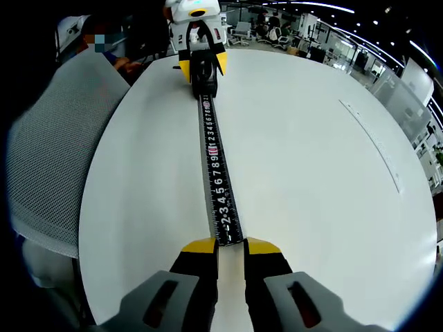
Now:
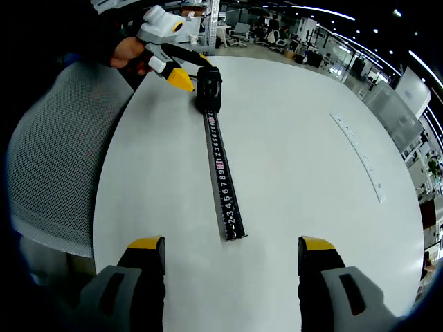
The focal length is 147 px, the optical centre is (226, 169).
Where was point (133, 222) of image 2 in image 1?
[117, 219]
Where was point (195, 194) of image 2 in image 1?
[185, 187]
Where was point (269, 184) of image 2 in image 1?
[275, 173]
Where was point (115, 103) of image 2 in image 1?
[110, 99]
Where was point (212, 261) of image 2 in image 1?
hidden
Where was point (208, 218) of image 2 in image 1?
[199, 215]
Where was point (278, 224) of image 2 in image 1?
[288, 222]
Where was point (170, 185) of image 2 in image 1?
[158, 176]
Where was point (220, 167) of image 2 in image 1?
[213, 152]
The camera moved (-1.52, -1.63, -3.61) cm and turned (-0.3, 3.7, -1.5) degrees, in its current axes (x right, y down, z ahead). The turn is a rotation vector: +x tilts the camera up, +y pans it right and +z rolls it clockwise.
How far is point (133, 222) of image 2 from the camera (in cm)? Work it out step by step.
Same point in image 1: (117, 219)
Lens distortion: too large to triangulate
Depth by eye ~ 16.2 cm
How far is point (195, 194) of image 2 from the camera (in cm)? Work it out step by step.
Same point in image 1: (185, 187)
Lens distortion: small
With the camera's turn undone = (185, 187) rotated by (0.3, -3.7, 1.5) degrees = (174, 185)
Parallax in x = 174 - 195 = -21 px
Pixels from centre = 174 - 226 = -52 px
Depth = (focal length * move right - pixels from centre * move ahead) / parallax = (147 * (-1.52) - (-52) * (-3.61)) / (-21) = (-223.44 - 187.72) / (-21) = -411.16 / (-21) = 19.6 cm
